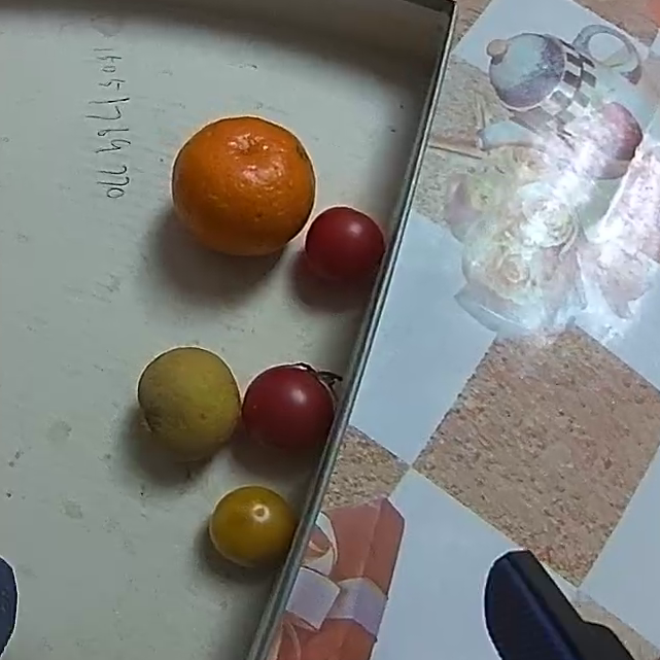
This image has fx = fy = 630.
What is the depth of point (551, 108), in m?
0.19
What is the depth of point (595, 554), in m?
0.16
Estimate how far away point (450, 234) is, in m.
0.18
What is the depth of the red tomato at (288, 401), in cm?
15.9
